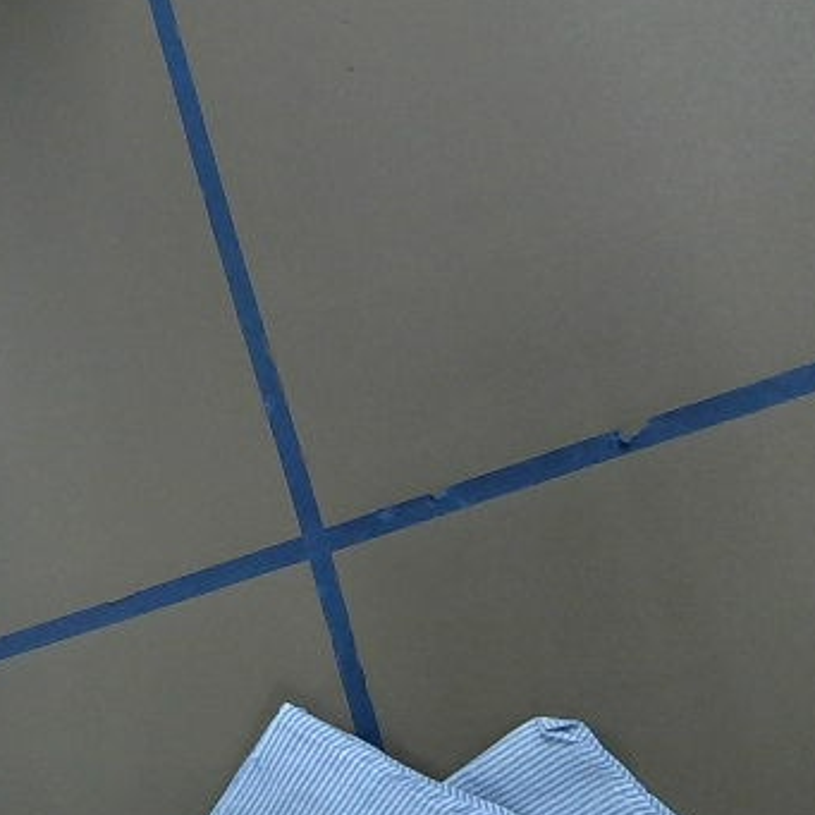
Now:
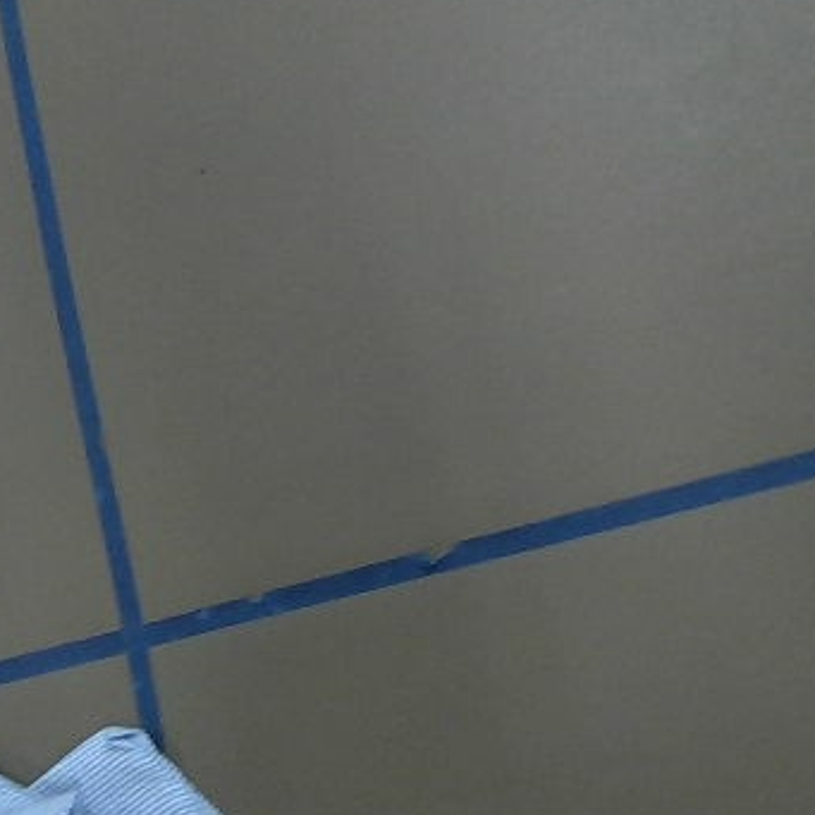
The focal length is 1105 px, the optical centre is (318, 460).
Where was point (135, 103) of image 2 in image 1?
[278, 7]
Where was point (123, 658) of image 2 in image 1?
[305, 565]
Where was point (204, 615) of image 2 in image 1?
[386, 515]
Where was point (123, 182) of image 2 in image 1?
[271, 88]
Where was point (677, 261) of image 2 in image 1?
out of view
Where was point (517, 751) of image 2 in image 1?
[733, 629]
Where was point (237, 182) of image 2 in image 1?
[390, 73]
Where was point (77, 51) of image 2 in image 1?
out of view
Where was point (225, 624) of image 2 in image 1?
[409, 523]
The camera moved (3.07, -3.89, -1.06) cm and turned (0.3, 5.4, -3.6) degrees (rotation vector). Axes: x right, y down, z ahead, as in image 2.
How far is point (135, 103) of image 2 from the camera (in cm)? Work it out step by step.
In image 1: (278, 7)
Lens distortion: small
With the camera's turn undone = (278, 7) rotated by (-0.3, -5.4, 3.6) degrees = (202, 6)
Shift in y = 6 - 103 = -97 px
Pixels from centre = 6 - 460 = -454 px
Depth = (focal length * move down - pixels from centre * move ahead) / shift = (1105 * (-3.89) - (-454) * (-1.06)) / (-97) = (-4298.45 - 481.24) / (-97) = -4779.69 / (-97) = 49.3 cm
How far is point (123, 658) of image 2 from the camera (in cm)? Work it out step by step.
In image 1: (305, 565)
Lens distortion: small
With the camera's turn undone = (305, 565) rotated by (-0.3, -5.4, 3.6) degrees = (194, 567)
Shift in y = 567 - 658 = -91 px
Pixels from centre = 567 - 460 = 107 px
Depth = (focal length * move down - pixels from centre * move ahead) / shift = (1105 * (-3.89) - 107 * (-1.06)) / (-91) = (-4298.45 - (-113.42)) / (-91) = -4185.03 / (-91) = 46.0 cm
